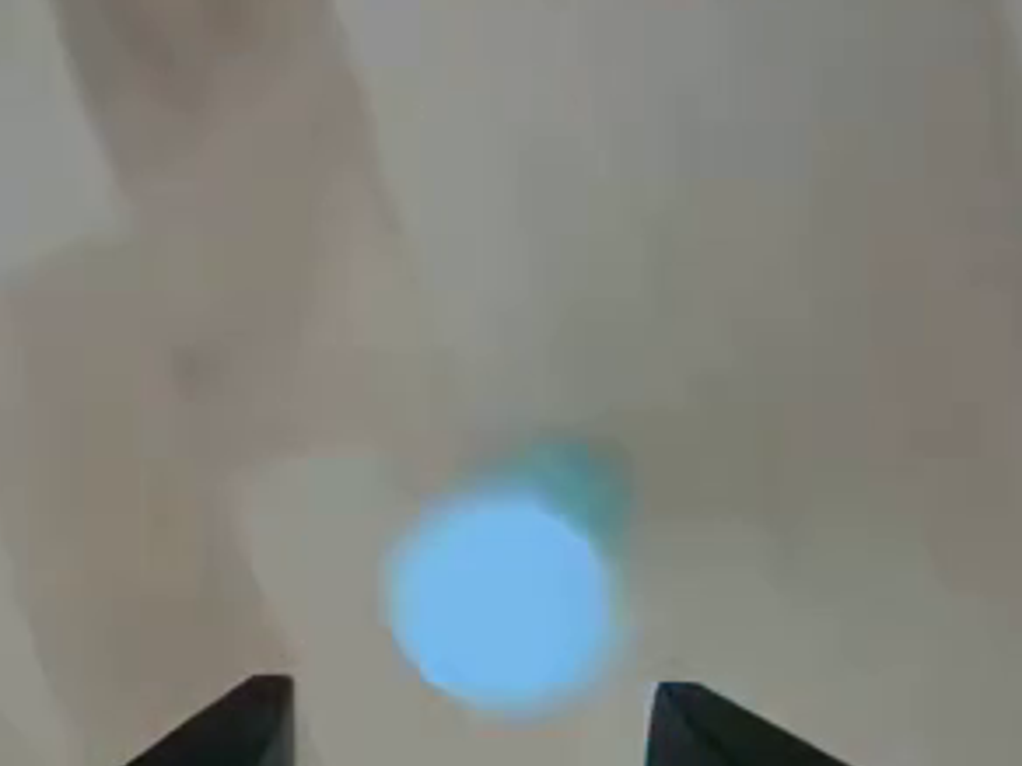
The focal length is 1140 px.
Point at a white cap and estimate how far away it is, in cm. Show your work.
Pixel: (509, 599)
Edge pixels: (421, 519), (587, 685)
Span in pixels = √((587 - 421)² + (685 - 519)²) = 235 px
Actual span ≈ 2.8 cm
Distance from the camera = focal length · actual span / span in pixels = 1140 · 2.8 / 235 = 13.6 cm
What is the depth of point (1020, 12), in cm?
16.0
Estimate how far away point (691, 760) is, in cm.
9.2
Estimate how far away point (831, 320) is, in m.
0.175
